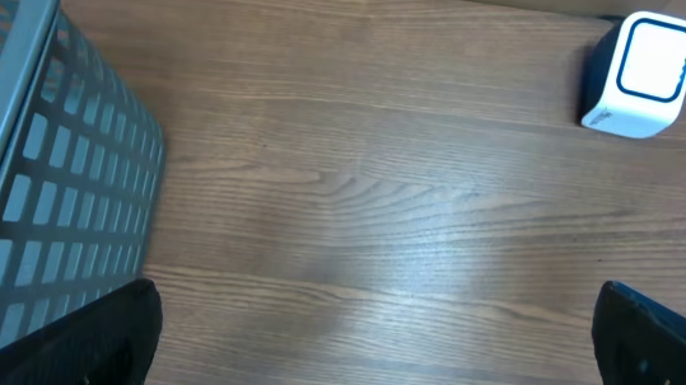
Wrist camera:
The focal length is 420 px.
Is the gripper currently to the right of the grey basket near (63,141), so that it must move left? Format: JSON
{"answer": true}
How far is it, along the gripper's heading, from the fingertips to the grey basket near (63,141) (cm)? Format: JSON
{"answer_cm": 18.0}
